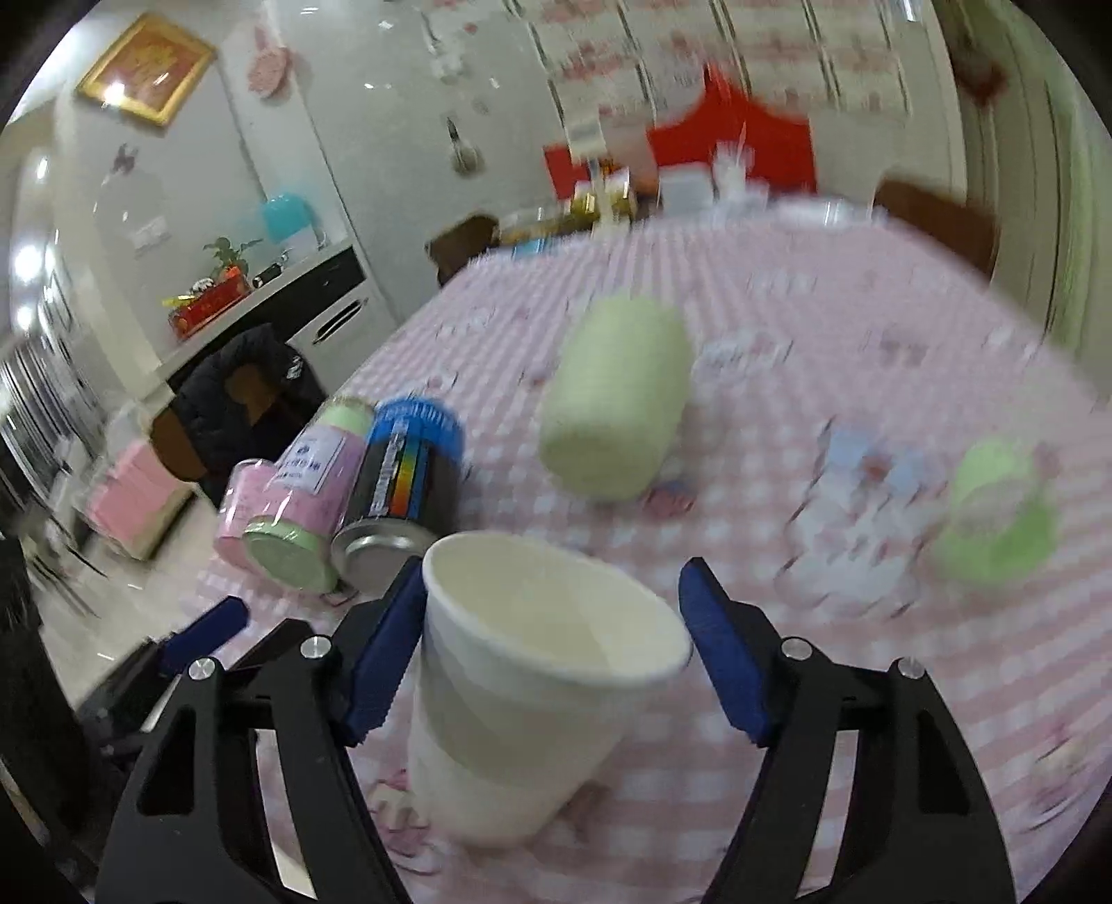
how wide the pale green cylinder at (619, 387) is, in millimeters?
70 mm
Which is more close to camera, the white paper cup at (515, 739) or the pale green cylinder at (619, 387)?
the white paper cup
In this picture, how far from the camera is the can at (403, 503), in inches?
7.4 in
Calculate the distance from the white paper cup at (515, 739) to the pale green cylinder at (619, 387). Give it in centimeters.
15.9 cm
